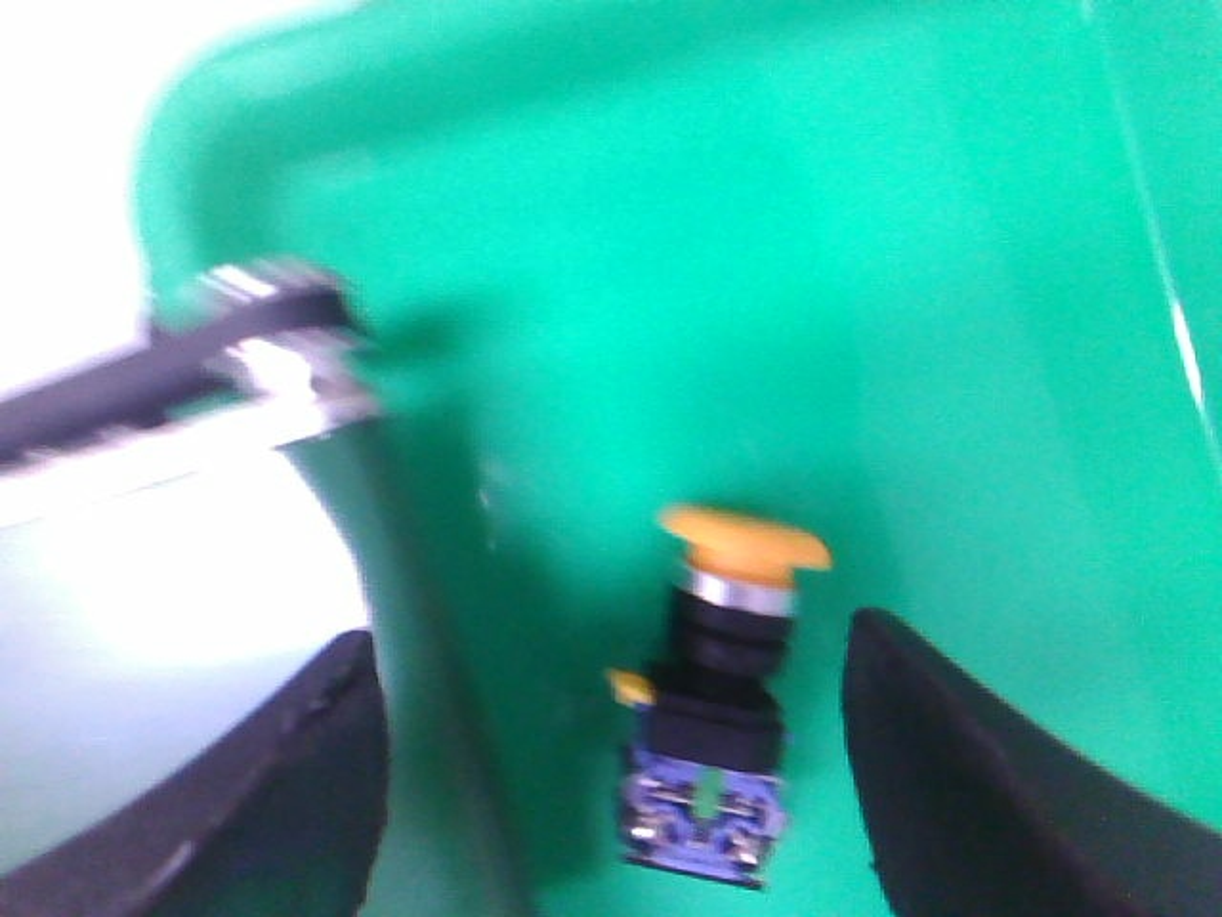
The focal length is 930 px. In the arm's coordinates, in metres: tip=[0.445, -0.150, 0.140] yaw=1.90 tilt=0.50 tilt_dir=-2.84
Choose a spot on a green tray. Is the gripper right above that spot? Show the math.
Green tray: at (860, 272)
Going straight down, the gripper lands at: (613, 632)
Offset right in the picture ≈ 0.068 m
Offset up in the picture ≈ 0.092 m
Picture right, in the arm's axes = (cos(yaw), sin(yaw)) = (cos(1.90), sin(1.90)) = (-0.323, 0.946)
Picture up, in the arm's axes = (-sin(yaw), cos(yaw)) = (-0.946, -0.323)
Move = offset right · picture right + offset up · picture up = 0.068 · (-0.323, 0.946) + 0.092 · (-0.946, -0.323) = (-0.109, 0.035) m
Target = tip + move = (0.445, -0.150) + (-0.109, 0.035) = (0.336, -0.115) m
Distance to move = √((-0.109)² + 0.035²) = 0.114 m
Lined up (within 0.02 m)? 0.114 ≥ 0.02, so no
